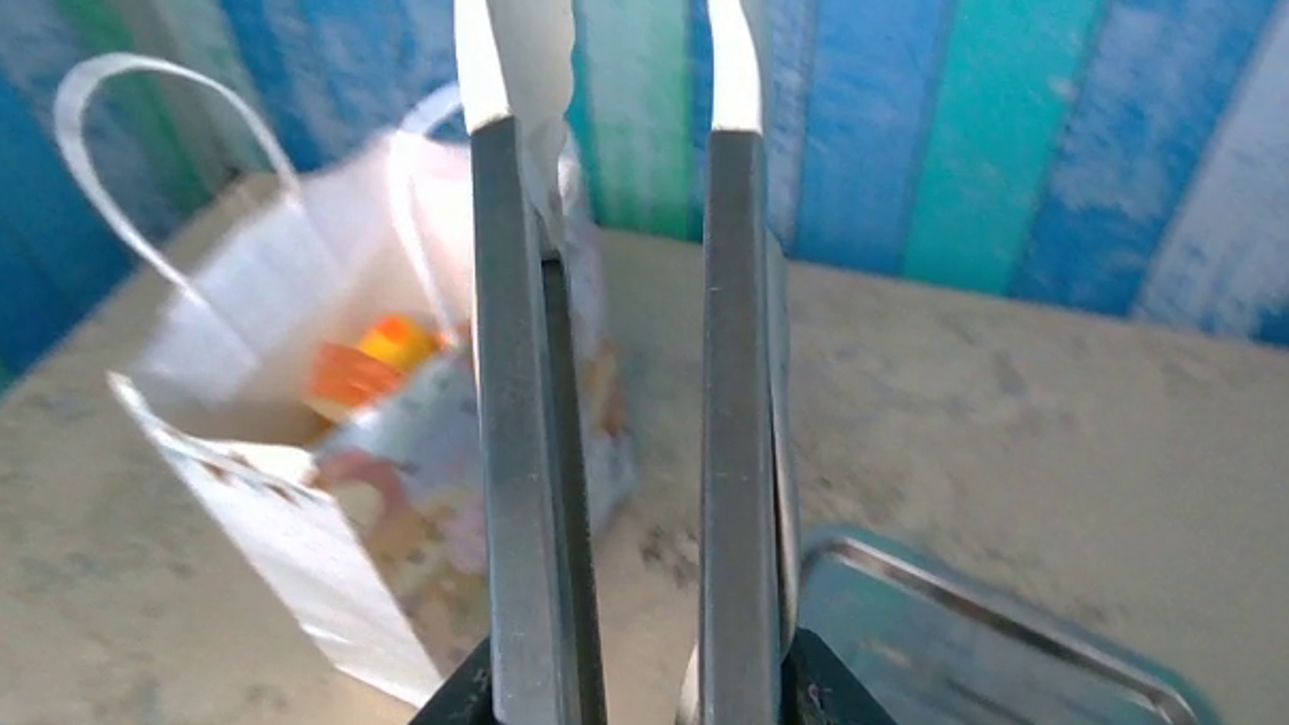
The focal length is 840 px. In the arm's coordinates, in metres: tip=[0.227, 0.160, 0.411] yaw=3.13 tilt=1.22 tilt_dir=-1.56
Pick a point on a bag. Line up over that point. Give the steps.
Bag: at (361, 239)
Where the gripper would land: (650, 674)
Error right in the picture ≈ -0.172 m
Error up in the picture ≈ 0.328 m
Picture right, in the arm's axes = (cos(yaw), sin(yaw)) = (cos(3.13), sin(3.13)) = (-1.000, 0.012)
Picture up, in the arm's axes = (-sin(yaw), cos(yaw)) = (-0.012, -1.000)
Move = error right * picture right + error up * picture up = -0.172 * (-1.000, 0.012) + 0.328 * (-0.012, -1.000) = (0.168, -0.330) m
Goal = tip + move = (0.227, 0.160) + (0.168, -0.330) = (0.395, -0.170) m
Distance to move = sqrt(0.168^2 + (-0.330)^2) = 0.370 m
Lined up before moving (within 0.02 m)? 0.370 >= 0.02, so no
